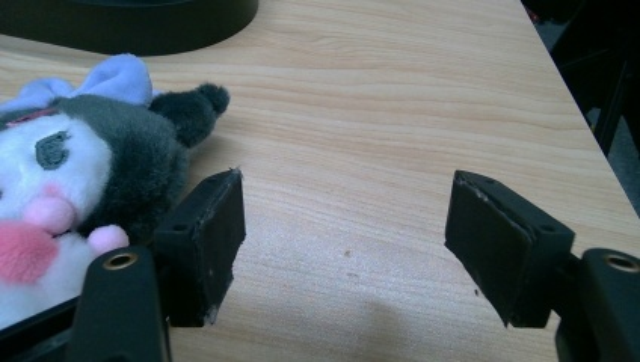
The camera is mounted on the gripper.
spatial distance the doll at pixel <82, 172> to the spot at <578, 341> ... 12 centimeters
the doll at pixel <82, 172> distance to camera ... 9 centimeters
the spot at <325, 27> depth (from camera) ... 24 centimeters
